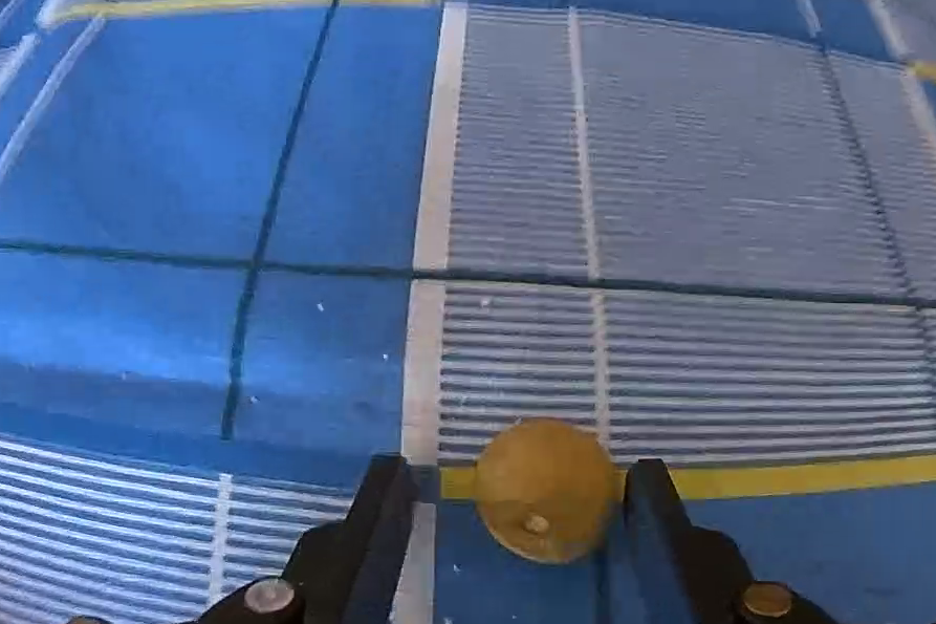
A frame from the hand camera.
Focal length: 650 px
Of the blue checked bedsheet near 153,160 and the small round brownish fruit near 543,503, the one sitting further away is the blue checked bedsheet.
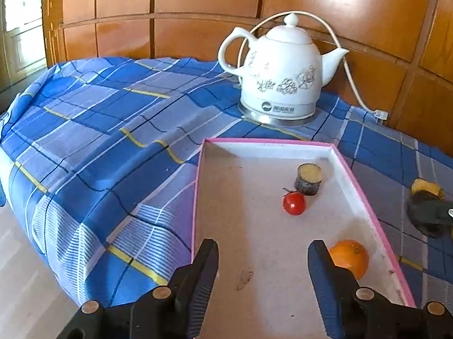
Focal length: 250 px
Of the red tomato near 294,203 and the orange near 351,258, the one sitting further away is the red tomato.
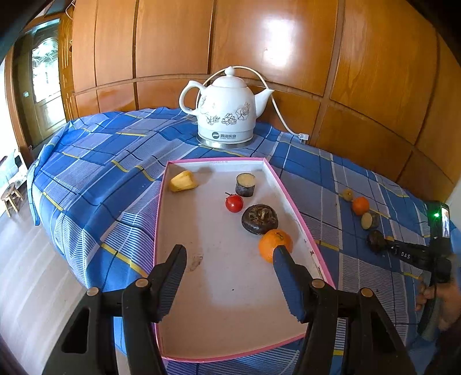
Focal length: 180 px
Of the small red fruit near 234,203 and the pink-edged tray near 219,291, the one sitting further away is the small red fruit.
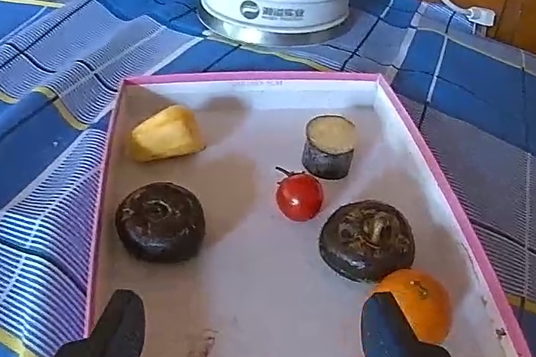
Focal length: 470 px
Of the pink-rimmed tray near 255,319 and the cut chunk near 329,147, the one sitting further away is the cut chunk.
